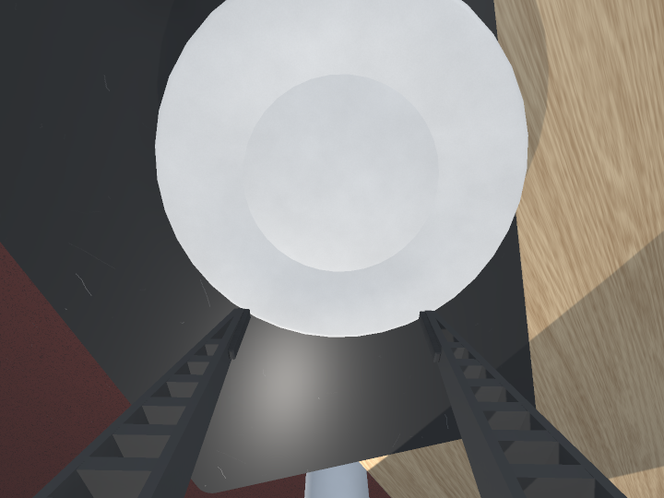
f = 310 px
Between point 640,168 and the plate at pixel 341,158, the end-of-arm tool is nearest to the plate at pixel 341,158.
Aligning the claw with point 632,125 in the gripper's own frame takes 8.5 inches right and 2.2 inches up.
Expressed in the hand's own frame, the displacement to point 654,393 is 13.3 inches right, 8.1 inches down and 5.2 inches forward.
